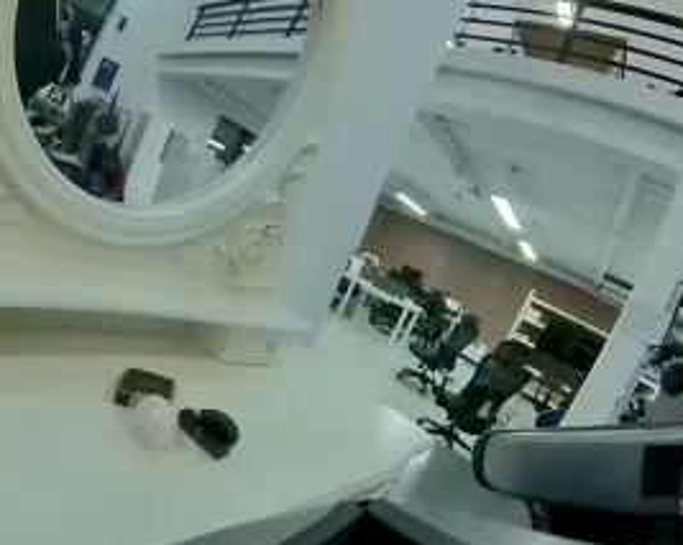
point (x=211, y=464) z distance from camera - 37.3cm
range point (x=469, y=70) to point (x=83, y=346) - 323.8cm
3D dist point (x=211, y=464) to point (x=400, y=287) - 483.8cm
point (x=469, y=70) camera distance - 285.9cm
point (x=338, y=443) z-depth - 53.2cm
point (x=83, y=346) vs point (x=674, y=85) nearer - point (x=83, y=346)
3D dist point (x=85, y=21) to point (x=338, y=443) - 67.0cm
measured depth of point (x=400, y=287) - 512.2cm
